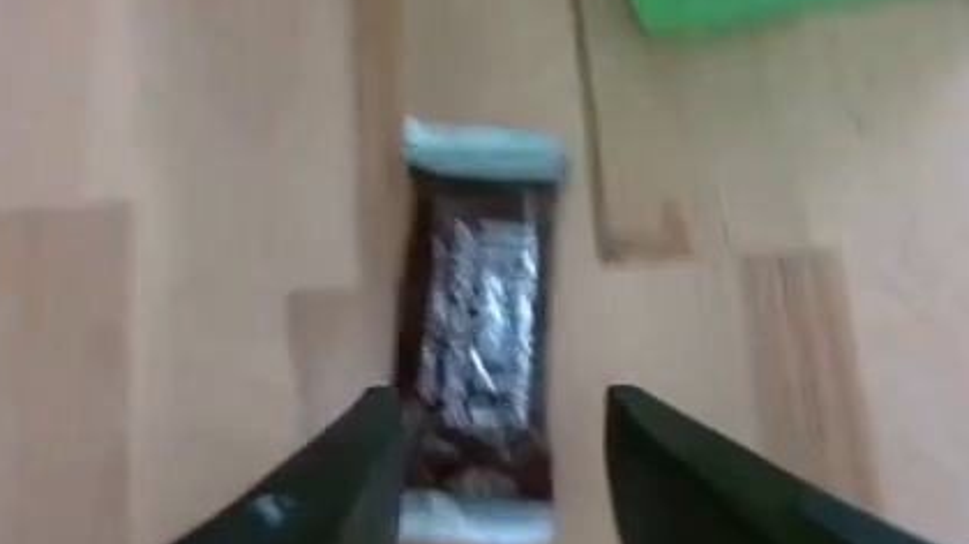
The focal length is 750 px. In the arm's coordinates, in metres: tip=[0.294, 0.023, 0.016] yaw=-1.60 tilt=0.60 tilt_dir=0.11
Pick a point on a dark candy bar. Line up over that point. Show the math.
Dark candy bar: pixel (476, 372)
Going straight down, the gripper lands at: (523, 435)
Gap right in the picture ~ -0.008 m
Gap up in the picture ~ 0.011 m
Picture right, in the arm's axes = (cos(yaw), sin(yaw)) = (cos(-1.60), sin(-1.60)) = (-0.029, -1.000)
Picture up, in the arm's axes = (-sin(yaw), cos(yaw)) = (1.000, -0.029)
Move = gap right * picture right + gap up * picture up = -0.008 * (-0.029, -1.000) + 0.011 * (1.000, -0.029) = (0.011, 0.008) m
Goal = tip + move = (0.294, 0.023) + (0.011, 0.008) = (0.305, 0.031) m
Distance to move = sqrt(0.011**2 + 0.008**2) = 0.014 m
Lined up before the move (within 0.02 m)? 0.014 < 0.02, so yes
